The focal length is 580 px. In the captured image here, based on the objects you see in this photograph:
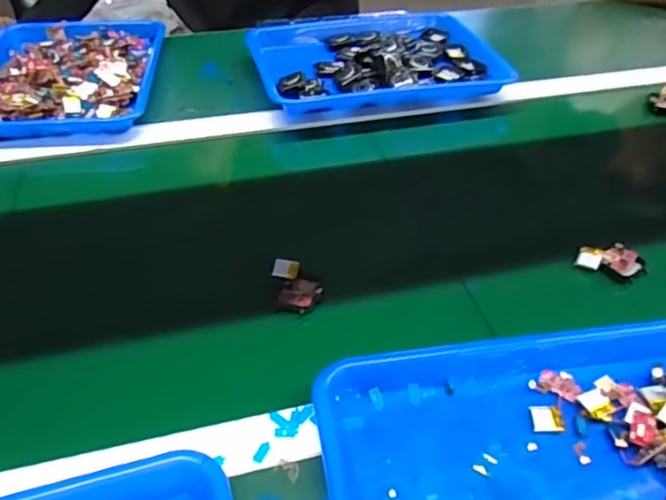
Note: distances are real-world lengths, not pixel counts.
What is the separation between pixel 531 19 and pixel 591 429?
1.062 meters

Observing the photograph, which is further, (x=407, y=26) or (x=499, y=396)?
(x=407, y=26)

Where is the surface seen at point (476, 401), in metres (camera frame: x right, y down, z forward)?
(0.106, 0.112, 0.430)

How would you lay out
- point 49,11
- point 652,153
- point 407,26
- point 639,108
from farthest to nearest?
point 652,153, point 49,11, point 407,26, point 639,108

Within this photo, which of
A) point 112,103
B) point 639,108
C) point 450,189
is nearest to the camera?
point 112,103

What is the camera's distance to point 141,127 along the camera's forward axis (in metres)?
0.707

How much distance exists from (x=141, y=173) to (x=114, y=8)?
0.811 m

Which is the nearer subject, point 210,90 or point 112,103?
point 112,103

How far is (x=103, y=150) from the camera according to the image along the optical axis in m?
0.688

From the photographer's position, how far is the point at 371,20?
0.916 meters

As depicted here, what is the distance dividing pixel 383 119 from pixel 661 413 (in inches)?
18.77

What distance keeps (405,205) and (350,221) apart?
0.108 meters

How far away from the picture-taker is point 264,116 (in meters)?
0.727

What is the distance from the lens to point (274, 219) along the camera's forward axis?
1.115 meters

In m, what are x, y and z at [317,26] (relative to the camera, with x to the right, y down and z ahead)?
(-0.023, -0.341, 0.895)

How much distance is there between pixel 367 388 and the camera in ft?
1.409

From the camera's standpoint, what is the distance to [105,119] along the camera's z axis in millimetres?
692

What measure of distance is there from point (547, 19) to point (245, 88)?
0.740m

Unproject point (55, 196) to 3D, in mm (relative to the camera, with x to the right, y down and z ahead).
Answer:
(-320, -61, 669)

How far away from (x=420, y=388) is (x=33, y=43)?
0.766 metres

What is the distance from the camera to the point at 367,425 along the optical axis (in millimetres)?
412

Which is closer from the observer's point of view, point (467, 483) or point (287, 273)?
point (467, 483)

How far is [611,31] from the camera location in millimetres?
1132
